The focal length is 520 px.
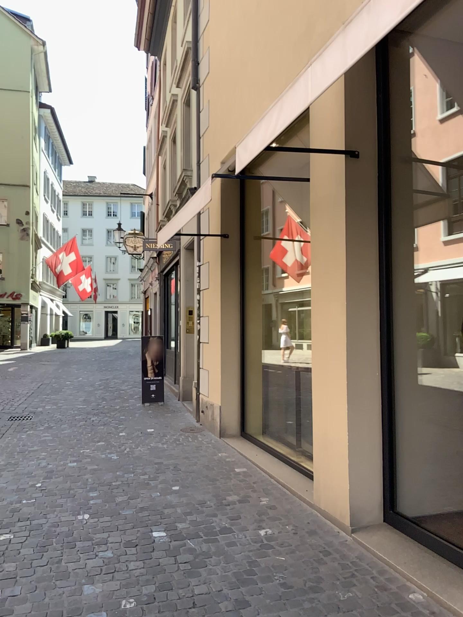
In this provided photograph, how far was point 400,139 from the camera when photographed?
3736mm

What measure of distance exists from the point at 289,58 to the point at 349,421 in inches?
127

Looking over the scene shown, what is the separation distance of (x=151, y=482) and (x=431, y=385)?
254 centimetres

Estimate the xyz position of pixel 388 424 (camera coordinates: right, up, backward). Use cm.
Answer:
(108, -81, -358)

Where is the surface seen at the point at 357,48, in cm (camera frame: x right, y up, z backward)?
(48, 99, -198)

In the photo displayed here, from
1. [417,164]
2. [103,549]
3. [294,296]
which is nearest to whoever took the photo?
[103,549]

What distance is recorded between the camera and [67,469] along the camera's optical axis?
4992 millimetres

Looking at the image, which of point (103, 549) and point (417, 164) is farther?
point (417, 164)

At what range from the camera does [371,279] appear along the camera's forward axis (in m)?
3.57

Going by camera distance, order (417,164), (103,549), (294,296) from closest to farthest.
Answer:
1. (103,549)
2. (417,164)
3. (294,296)

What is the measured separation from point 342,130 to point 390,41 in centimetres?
70

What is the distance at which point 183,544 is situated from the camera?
3365 mm

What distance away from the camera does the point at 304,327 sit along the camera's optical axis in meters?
4.15

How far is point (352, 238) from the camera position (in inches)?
140

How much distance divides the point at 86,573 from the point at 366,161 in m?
3.21

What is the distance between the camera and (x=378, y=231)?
362 centimetres

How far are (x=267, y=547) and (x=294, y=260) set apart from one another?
6.99 feet

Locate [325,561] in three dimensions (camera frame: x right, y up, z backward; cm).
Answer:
(56, -153, -310)

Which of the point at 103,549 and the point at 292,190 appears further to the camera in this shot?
the point at 292,190

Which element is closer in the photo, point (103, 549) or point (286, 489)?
point (103, 549)

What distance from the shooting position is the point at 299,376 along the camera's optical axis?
4.49 meters

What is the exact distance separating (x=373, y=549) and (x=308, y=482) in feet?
3.62

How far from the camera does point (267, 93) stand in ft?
15.4
